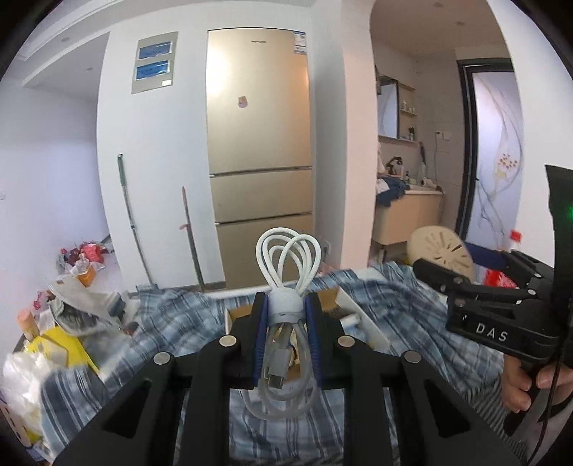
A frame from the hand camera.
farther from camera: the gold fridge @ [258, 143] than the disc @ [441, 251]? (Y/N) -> Y
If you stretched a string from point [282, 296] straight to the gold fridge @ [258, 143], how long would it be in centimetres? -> approx 99.9 centimeters
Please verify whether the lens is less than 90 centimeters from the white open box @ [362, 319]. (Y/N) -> Y
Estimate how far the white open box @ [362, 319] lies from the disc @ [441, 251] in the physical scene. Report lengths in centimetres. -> Straight line: 24.3 centimeters.
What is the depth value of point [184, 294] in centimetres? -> 44.5 centimeters from the camera.
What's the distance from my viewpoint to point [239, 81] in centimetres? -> It's roughly 82.4 centimeters from the lens.
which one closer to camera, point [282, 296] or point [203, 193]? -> Going with point [282, 296].
